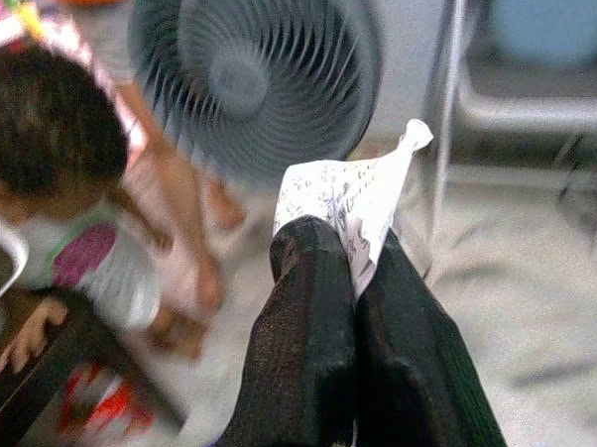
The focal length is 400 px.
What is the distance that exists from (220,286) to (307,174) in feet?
3.13

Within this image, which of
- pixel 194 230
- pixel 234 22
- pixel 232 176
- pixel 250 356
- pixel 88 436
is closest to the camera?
pixel 250 356

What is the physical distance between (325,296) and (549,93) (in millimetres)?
971

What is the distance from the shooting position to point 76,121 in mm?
437

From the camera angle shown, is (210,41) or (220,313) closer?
(210,41)

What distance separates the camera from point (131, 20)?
39.5 cm

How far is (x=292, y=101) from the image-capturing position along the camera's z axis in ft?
1.30

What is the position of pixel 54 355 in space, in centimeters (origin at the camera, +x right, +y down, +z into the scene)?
(-30.5, 16.5, 51.3)

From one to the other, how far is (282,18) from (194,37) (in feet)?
0.30

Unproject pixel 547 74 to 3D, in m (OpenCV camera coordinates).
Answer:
(0.556, -0.331, 0.883)

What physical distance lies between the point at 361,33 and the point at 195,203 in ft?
2.35

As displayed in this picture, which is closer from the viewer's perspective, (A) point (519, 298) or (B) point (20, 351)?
(B) point (20, 351)

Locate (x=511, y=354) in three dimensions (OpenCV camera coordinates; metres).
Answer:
(0.450, 0.277, 0.848)

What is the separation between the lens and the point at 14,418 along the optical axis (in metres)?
0.48

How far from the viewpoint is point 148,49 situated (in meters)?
0.41

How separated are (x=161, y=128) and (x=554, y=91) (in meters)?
0.81

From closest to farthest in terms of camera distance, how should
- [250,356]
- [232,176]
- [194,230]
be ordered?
[250,356] < [232,176] < [194,230]

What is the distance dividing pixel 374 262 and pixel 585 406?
37.73 inches

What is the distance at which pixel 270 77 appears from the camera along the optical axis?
38.3 cm

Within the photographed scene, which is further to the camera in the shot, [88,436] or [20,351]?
[88,436]

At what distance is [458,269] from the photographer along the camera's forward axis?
39.65 inches

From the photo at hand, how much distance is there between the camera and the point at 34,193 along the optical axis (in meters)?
0.45

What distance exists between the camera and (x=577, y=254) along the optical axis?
99.5 centimetres
